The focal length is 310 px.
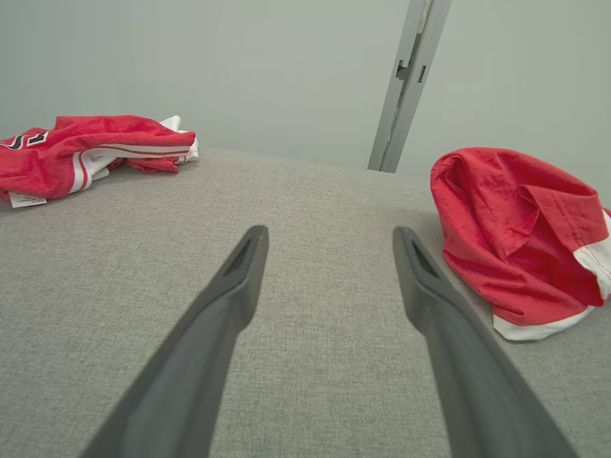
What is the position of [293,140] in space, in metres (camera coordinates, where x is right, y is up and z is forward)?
(-0.029, 0.212, 0.734)

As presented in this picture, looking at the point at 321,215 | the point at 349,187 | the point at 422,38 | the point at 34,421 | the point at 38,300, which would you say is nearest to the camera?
the point at 34,421

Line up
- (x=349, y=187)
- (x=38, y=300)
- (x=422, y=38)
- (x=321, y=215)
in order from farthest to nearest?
1. (x=422, y=38)
2. (x=349, y=187)
3. (x=321, y=215)
4. (x=38, y=300)

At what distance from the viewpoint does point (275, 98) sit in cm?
68.0

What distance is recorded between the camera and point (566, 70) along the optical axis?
2.106ft

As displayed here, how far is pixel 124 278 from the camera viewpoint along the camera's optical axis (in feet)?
0.772

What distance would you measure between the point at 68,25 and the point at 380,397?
2.714 ft

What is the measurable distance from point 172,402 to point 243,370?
0.478ft

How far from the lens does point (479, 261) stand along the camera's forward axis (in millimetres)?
251

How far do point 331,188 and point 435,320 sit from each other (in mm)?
322

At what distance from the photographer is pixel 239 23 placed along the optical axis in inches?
23.52

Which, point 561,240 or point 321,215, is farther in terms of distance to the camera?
point 321,215

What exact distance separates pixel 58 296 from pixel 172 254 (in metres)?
0.079

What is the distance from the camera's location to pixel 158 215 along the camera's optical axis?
0.300 metres

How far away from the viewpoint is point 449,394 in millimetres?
64

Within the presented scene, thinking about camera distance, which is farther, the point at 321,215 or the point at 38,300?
the point at 321,215

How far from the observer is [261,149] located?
74.6 centimetres

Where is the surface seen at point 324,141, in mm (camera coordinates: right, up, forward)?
(45, 210, 737)

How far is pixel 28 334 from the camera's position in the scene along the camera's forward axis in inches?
7.66

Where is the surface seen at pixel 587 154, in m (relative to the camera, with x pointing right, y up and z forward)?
(0.744, 0.196, 0.757)

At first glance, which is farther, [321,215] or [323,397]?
[321,215]

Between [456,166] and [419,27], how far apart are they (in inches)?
19.58

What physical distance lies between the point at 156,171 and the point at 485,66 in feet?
2.273
